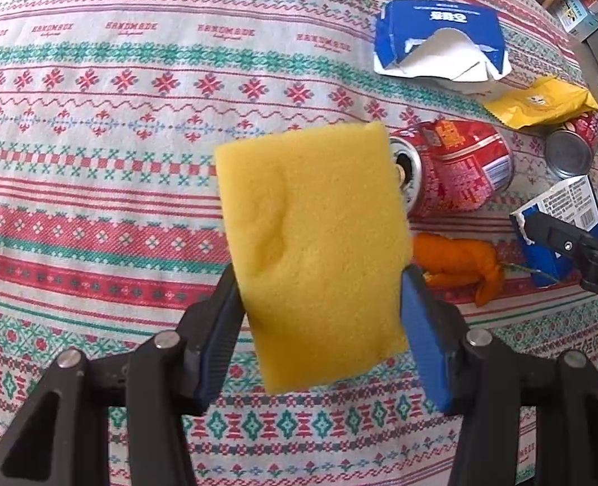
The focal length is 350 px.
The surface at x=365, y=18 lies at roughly 23.5 cm from the camera.
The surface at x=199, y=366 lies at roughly 7.4 cm from the camera.
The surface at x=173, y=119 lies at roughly 18.5 cm from the camera.
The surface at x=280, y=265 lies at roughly 10.7 cm from the camera.
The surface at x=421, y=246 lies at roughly 19.3 cm from the camera.
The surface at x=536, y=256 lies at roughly 18.9 cm from the camera.
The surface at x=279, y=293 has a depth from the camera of 10.8 cm.
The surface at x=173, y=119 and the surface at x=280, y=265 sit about 13.0 cm from each other.
